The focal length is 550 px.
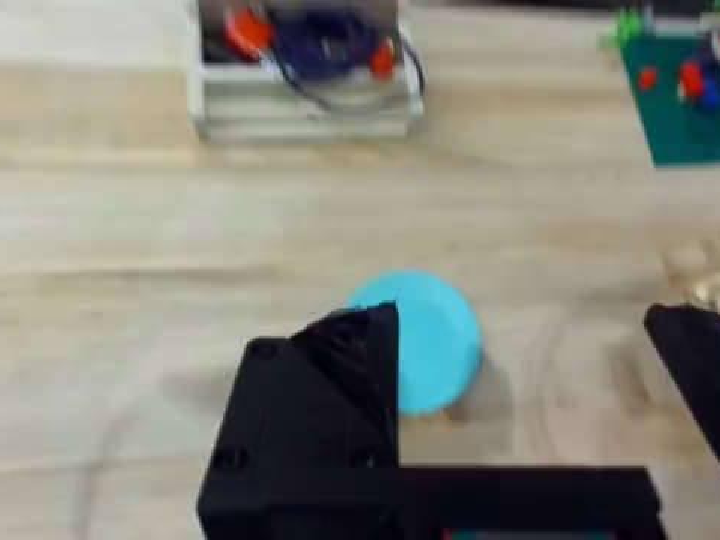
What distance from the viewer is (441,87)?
51.7 cm

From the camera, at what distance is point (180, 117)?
473 mm

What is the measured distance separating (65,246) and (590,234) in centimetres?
43.7

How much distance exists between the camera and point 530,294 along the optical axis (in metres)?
0.464

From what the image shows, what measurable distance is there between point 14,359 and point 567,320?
0.427 meters

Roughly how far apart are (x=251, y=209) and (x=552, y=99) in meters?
0.311

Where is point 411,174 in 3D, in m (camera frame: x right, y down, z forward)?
(0.046, -0.085, 0.484)

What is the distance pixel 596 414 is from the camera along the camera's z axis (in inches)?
17.37

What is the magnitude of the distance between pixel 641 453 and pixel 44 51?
1.966 ft

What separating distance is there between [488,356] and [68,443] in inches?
12.37

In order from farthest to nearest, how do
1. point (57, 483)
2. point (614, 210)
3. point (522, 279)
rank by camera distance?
point (614, 210) > point (522, 279) > point (57, 483)

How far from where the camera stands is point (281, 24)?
0.462 metres

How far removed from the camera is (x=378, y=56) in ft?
1.494

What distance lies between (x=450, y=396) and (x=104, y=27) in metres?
0.430

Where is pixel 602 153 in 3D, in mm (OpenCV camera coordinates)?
(236, -113, 517)

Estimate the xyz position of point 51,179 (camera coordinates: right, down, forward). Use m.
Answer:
(-0.238, -0.070, 0.443)

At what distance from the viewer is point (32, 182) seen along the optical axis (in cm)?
44.1

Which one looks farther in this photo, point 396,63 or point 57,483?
point 396,63

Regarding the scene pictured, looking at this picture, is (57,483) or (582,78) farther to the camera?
(582,78)

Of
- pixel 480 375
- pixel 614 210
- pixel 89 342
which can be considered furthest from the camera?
pixel 614 210

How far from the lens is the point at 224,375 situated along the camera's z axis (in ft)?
1.362

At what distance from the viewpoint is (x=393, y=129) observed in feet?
1.582

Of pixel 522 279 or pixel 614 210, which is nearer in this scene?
pixel 522 279
